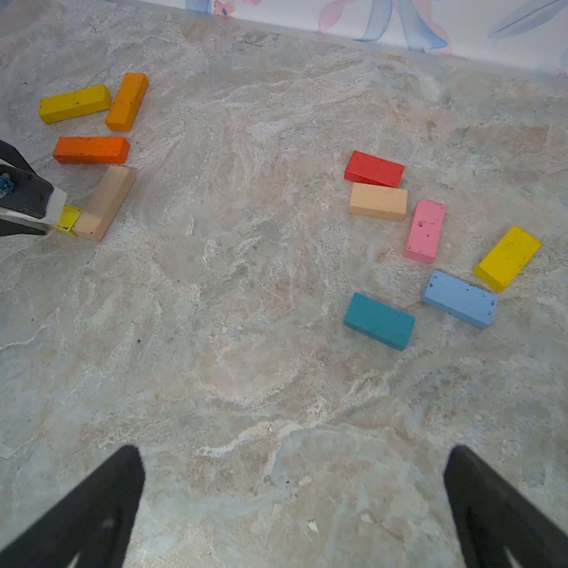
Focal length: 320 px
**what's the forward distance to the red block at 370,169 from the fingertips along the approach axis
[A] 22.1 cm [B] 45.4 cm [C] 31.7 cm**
C

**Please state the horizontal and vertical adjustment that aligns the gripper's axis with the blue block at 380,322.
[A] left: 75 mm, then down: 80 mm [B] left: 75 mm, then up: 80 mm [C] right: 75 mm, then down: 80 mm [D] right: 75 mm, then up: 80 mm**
C

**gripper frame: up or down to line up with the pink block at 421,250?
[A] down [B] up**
A

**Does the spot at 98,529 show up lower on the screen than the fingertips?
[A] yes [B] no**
A

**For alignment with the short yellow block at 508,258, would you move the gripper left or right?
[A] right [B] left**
A

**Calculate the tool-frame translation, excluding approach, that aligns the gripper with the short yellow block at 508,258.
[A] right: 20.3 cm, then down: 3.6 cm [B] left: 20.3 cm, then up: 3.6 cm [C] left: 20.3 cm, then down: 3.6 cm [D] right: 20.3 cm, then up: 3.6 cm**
A

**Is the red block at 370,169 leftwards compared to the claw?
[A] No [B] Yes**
A

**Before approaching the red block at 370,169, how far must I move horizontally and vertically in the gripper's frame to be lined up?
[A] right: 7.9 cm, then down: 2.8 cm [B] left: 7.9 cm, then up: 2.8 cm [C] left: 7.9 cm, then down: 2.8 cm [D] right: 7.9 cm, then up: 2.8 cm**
D

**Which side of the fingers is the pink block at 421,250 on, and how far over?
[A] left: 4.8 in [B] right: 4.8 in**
B

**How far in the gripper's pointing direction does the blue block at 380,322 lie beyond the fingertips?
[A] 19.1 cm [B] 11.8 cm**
A

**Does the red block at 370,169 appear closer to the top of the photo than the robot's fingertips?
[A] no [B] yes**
B

